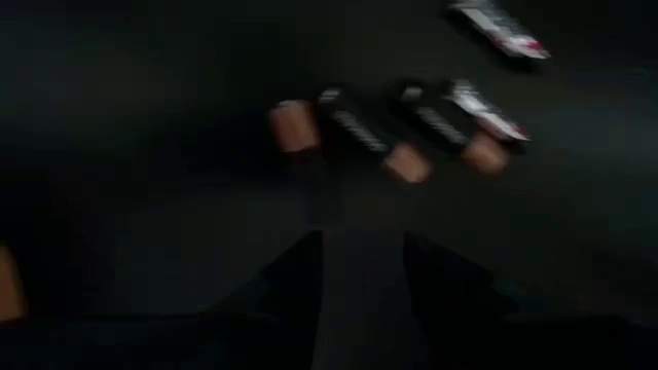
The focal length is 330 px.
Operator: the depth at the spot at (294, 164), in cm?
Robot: Roughly 13.3 cm
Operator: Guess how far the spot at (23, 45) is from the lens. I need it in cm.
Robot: Roughly 10.6 cm
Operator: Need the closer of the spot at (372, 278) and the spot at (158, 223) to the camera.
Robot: The spot at (158, 223)
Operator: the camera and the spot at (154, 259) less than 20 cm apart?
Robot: Yes
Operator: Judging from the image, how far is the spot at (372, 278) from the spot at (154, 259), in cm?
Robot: Roughly 9.7 cm
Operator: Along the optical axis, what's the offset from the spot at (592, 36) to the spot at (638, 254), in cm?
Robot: Roughly 4.8 cm
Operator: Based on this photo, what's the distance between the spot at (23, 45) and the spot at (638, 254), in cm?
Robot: Roughly 29.2 cm
